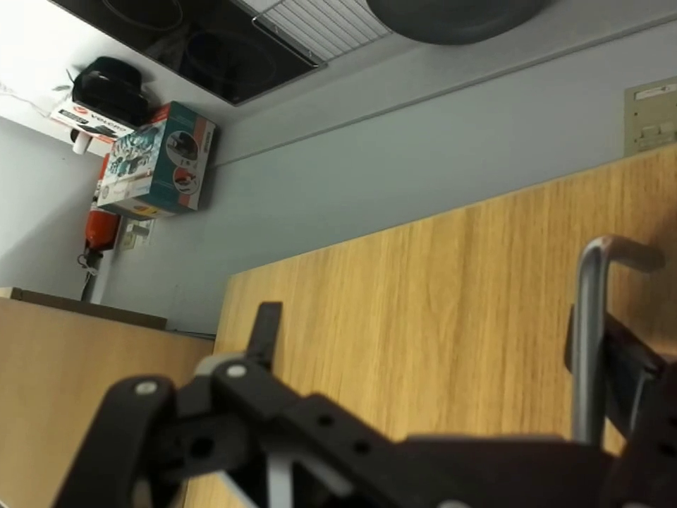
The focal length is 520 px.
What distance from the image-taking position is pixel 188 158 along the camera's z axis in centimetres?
128.4

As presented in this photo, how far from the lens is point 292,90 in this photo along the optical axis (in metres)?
1.144

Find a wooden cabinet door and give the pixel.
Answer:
[401,331]

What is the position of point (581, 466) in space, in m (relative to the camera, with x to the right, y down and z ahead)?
(0.041, 0.036, 0.090)

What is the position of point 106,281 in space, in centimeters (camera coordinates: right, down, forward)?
(-75.4, 8.8, 165.1)

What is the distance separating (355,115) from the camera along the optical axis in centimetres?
103.1

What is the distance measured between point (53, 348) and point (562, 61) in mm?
734

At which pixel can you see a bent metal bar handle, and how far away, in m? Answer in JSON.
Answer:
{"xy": [592, 338], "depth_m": 0.144}

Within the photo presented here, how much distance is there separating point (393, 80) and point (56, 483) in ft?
2.741

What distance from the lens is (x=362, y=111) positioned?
1020 mm

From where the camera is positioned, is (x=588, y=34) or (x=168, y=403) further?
(x=588, y=34)

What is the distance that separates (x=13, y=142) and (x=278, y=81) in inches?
39.47

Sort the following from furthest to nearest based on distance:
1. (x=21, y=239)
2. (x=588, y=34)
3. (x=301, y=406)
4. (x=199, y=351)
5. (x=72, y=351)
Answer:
1. (x=21, y=239)
2. (x=588, y=34)
3. (x=199, y=351)
4. (x=72, y=351)
5. (x=301, y=406)

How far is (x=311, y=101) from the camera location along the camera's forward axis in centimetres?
113.6

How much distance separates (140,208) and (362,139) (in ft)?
2.178

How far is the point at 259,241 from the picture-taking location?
1142mm

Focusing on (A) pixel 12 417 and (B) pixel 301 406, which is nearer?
(B) pixel 301 406

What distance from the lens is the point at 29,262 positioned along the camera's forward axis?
1584 millimetres

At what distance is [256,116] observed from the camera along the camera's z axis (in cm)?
127.2
